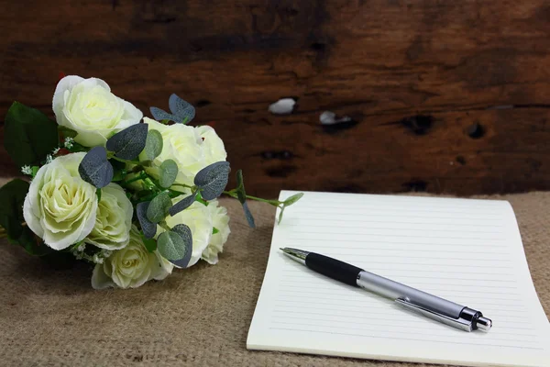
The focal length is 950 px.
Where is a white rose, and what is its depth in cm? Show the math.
Pixel: (60, 203)
Edge pixels: (59, 249), (63, 156)
Size in pixels = √((63 − 59)² + (249 − 156)²) = 93 px
Actual size ≈ 5.7 cm
Depth = focal length × actual size / size in pixels = 950 × 5.7 / 93 = 58.2 cm
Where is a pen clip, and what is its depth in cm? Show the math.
Pixel: (435, 315)
Edge pixels: (395, 300), (472, 328)
Size in pixels = √((472 − 395)² + (328 − 300)²) = 82 px
Actual size ≈ 5.0 cm
Depth = focal length × actual size / size in pixels = 950 × 5.0 / 82 = 57.9 cm
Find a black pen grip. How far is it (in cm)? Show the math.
Pixel: (333, 268)
Edge pixels: (305, 258), (357, 277)
Size in pixels = √((357 − 305)² + (277 − 258)²) = 55 px
Actual size ≈ 3.6 cm
Depth = focal length × actual size / size in pixels = 950 × 3.6 / 55 = 62.2 cm
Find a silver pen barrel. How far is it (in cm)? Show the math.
Pixel: (407, 294)
Edge pixels: (357, 277), (460, 312)
Size in pixels = √((460 − 357)² + (312 − 277)²) = 109 px
Actual size ≈ 6.8 cm
Depth = focal length × actual size / size in pixels = 950 × 6.8 / 109 = 59.3 cm
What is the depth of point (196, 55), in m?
0.755
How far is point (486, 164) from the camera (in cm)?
79.5
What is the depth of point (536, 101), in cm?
77.2
